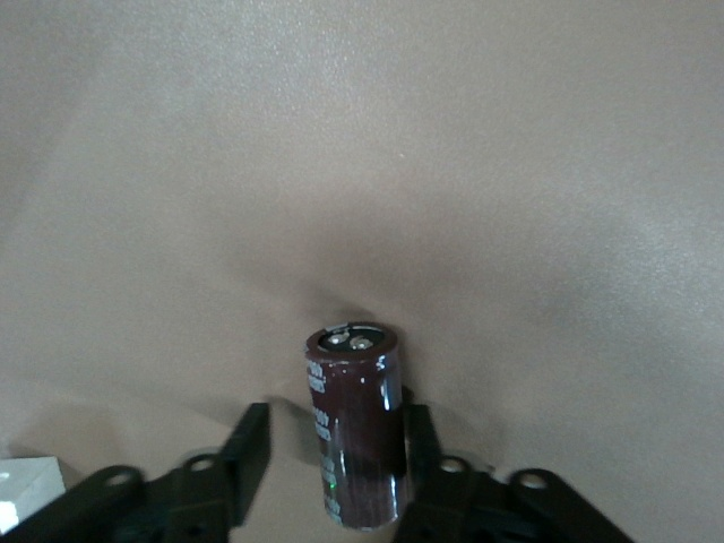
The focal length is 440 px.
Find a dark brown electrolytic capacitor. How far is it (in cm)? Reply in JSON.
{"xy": [353, 364], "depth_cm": 12.6}
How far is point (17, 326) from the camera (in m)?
0.16
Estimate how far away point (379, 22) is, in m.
0.13
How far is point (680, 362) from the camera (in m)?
0.15
